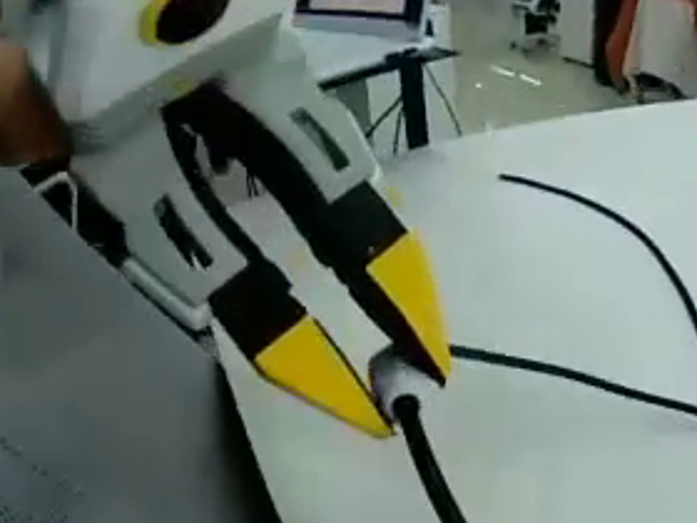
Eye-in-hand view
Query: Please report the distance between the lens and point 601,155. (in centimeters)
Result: 63.5
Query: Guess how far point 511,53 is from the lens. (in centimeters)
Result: 470.7
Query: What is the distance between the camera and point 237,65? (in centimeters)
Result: 16.4
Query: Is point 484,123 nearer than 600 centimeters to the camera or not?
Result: Yes.
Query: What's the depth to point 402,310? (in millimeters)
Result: 167
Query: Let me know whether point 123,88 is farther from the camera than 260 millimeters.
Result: No.
